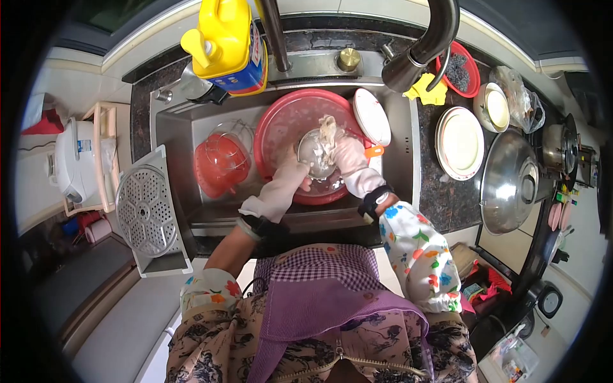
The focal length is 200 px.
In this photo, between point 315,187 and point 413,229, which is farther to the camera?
point 315,187

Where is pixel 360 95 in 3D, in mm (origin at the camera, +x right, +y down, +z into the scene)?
(137, -283, 524)

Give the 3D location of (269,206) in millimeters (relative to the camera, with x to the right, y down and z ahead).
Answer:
(-81, 29, 348)

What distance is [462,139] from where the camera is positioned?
0.39 metres

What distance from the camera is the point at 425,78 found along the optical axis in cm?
37.7

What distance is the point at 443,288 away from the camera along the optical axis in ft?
0.70

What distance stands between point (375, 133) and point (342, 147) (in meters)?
0.20

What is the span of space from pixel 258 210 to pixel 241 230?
5.1cm

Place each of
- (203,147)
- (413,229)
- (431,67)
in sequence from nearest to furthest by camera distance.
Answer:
(413,229) → (431,67) → (203,147)

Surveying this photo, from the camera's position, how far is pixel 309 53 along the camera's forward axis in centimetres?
38.2

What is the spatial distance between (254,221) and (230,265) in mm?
98

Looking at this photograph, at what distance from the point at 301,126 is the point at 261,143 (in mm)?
123

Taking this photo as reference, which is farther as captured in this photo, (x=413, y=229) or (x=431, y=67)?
(x=431, y=67)

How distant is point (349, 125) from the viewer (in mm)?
534

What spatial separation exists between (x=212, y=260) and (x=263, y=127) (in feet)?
1.21

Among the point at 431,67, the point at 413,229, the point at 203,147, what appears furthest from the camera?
the point at 203,147

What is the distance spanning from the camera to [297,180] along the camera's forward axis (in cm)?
37.9

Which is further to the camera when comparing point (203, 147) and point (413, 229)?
point (203, 147)

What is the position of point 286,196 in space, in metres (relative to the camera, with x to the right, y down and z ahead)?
(-0.052, 0.011, 0.359)

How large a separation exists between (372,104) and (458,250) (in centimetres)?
143.0

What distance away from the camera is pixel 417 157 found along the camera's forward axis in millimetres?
452

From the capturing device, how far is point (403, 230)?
1.019 ft

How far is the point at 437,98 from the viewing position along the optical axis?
0.40 metres
